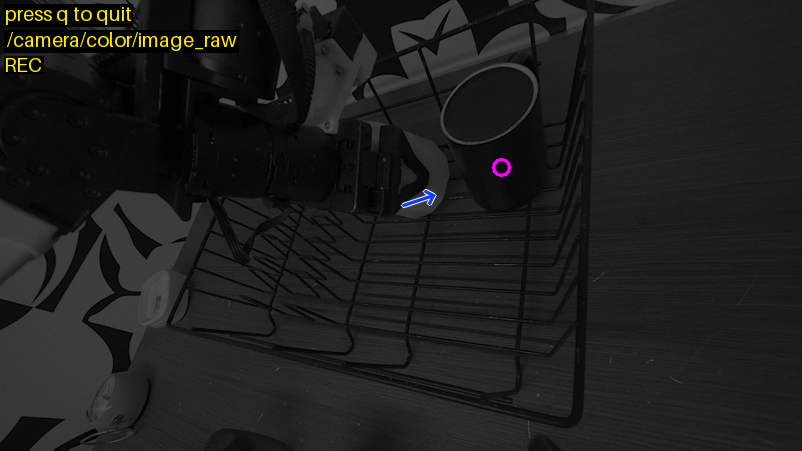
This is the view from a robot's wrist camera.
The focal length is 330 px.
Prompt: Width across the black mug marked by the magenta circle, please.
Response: 8 cm

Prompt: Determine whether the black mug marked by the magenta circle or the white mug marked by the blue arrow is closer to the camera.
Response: The black mug

